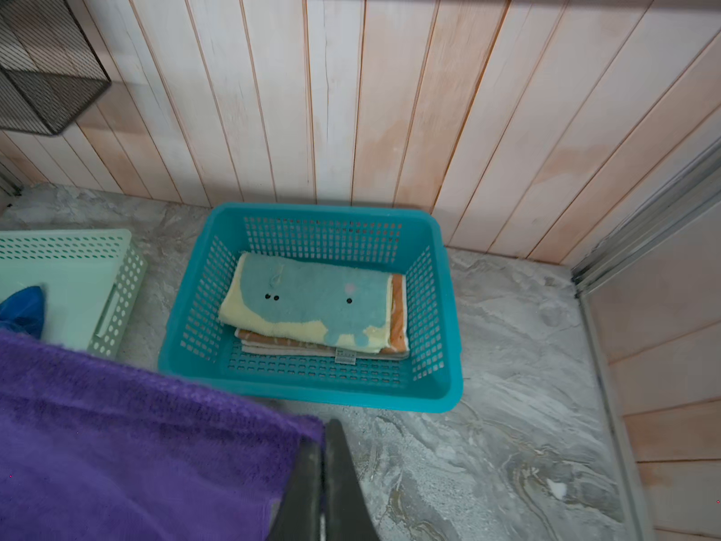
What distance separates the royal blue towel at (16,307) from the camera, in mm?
Close to 425 millimeters.
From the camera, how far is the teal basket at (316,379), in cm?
43.6 centimeters or so.
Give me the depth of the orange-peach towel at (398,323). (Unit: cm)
Looks like 45.6 centimeters.
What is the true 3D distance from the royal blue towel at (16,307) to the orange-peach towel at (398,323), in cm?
Around 61.4 centimeters.
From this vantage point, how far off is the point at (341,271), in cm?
It's about 48.2 centimeters away.
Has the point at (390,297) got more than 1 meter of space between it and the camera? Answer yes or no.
No
